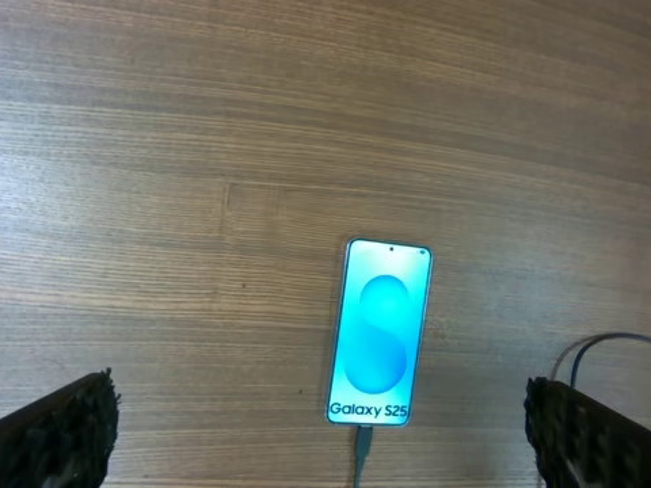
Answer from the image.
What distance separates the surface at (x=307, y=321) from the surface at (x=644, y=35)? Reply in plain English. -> The surface at (x=307, y=321) and the surface at (x=644, y=35) sit about 40.2 cm from each other.
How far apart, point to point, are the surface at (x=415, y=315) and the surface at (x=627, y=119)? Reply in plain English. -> Going straight from the surface at (x=415, y=315) to the surface at (x=627, y=119) covers 27.1 cm.
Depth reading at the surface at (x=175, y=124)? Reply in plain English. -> The camera is separated from the surface at (x=175, y=124) by 31.4 cm.
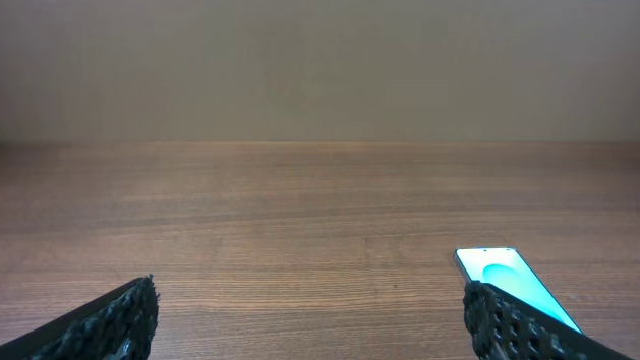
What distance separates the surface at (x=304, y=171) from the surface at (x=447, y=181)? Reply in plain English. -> The surface at (x=304, y=171) and the surface at (x=447, y=181) sit about 22.3 cm from each other.
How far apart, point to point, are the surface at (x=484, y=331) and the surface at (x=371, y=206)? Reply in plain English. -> Going straight from the surface at (x=484, y=331) to the surface at (x=371, y=206) covers 35.6 cm.
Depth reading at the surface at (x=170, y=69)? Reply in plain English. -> The camera is separated from the surface at (x=170, y=69) by 55.9 cm.
